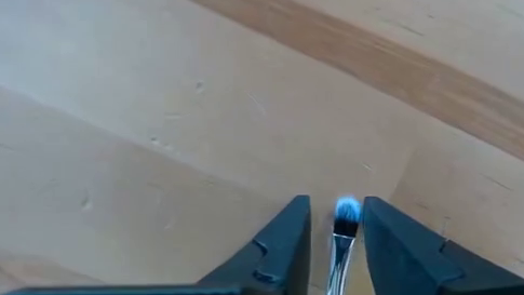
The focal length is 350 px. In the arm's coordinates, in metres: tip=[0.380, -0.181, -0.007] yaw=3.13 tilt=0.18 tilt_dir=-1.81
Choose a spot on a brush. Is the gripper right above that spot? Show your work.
Brush: at (347, 213)
Spot straight below the gripper: (342, 211)
Offset right in the picture ≈ 0.001 m
Offset up in the picture ≈ 0.001 m
Picture right, in the arm's axes = (cos(yaw), sin(yaw)) = (cos(3.13), sin(3.13)) = (-1.000, 0.012)
Picture up, in the arm's axes = (-sin(yaw), cos(yaw)) = (-0.012, -1.000)
Move = offset right * picture right + offset up * picture up = 0.001 * (-1.000, 0.012) + 0.001 * (-0.012, -1.000) = (-0.001, -0.001) m
New position = tip + move = (0.380, -0.181) + (-0.001, -0.001) = (0.379, -0.182) m
Distance to move = sqrt((-0.001)^2 + (-0.001)^2) = 0.001 m
Lined up (within 0.02 m)? 0.001 < 0.02, so yes
